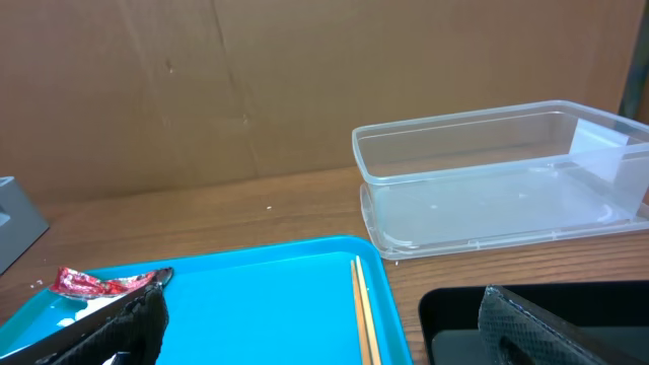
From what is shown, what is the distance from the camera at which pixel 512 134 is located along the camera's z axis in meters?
0.484

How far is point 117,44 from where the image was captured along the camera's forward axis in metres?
0.536

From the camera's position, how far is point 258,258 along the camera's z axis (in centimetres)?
40.8

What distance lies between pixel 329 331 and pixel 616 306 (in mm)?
231

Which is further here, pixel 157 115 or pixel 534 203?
pixel 157 115

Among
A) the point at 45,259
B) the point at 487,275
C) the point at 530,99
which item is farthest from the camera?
the point at 530,99

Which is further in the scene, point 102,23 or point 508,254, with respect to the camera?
point 102,23

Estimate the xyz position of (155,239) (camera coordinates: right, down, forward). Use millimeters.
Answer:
(-251, 89, 496)

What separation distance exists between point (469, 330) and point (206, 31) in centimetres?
54.2

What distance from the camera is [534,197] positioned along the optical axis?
1.146 ft

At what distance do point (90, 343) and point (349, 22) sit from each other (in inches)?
21.37

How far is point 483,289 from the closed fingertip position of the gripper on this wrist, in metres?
0.221

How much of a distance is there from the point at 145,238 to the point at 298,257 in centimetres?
26.2

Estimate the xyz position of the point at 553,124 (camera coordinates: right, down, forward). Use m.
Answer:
(0.335, -0.083, 0.472)

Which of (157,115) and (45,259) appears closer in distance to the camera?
(45,259)

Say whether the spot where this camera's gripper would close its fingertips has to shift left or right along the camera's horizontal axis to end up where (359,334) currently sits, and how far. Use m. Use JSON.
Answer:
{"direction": "right", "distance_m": 0.034}

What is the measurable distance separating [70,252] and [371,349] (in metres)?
0.484

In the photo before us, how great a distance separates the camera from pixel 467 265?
353mm

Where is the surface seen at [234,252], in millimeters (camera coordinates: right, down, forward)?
(-108, 90, 411)

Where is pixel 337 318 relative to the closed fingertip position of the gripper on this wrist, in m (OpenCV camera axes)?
(0.015, 0.096, 0.217)

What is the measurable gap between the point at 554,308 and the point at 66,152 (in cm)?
79.4

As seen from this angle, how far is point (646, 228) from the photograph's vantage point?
0.359 metres

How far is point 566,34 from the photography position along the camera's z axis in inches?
20.70

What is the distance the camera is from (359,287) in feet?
1.125

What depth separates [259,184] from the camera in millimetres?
623

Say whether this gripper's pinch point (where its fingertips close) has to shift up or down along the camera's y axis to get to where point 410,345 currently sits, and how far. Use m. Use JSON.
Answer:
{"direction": "down", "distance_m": 0.106}

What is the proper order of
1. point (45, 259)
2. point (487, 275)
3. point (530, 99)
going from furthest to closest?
point (530, 99) → point (45, 259) → point (487, 275)
